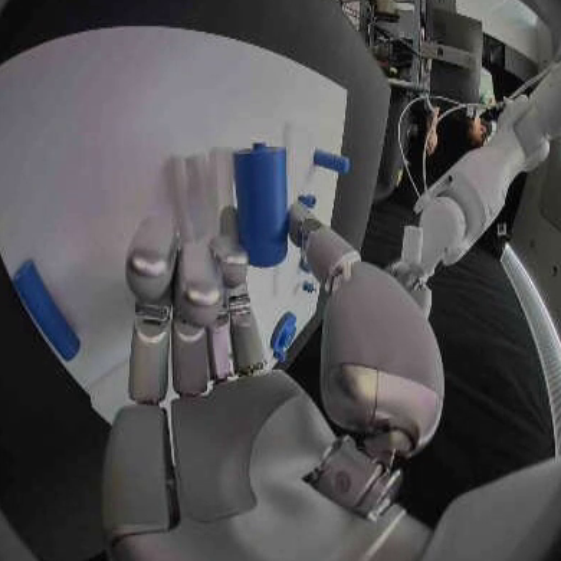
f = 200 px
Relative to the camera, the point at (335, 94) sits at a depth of 209 mm.
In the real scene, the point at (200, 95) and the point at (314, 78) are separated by 143 mm, point to point.
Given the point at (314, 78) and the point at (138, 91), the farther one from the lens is the point at (314, 78).
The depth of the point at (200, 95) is 93 mm.
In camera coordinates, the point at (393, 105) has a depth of 912 mm.
